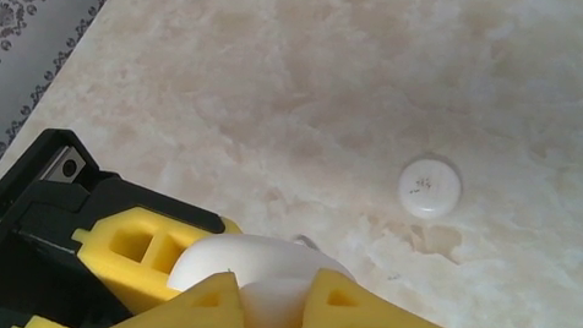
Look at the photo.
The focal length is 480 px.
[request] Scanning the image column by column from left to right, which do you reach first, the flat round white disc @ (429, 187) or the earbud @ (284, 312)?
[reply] the earbud
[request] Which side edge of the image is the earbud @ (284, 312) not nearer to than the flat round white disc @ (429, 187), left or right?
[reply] right
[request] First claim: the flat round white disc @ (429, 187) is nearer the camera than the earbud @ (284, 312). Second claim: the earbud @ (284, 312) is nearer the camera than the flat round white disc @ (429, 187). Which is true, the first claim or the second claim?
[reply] the second claim
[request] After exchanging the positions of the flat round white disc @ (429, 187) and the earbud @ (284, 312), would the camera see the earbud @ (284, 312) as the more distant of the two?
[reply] yes
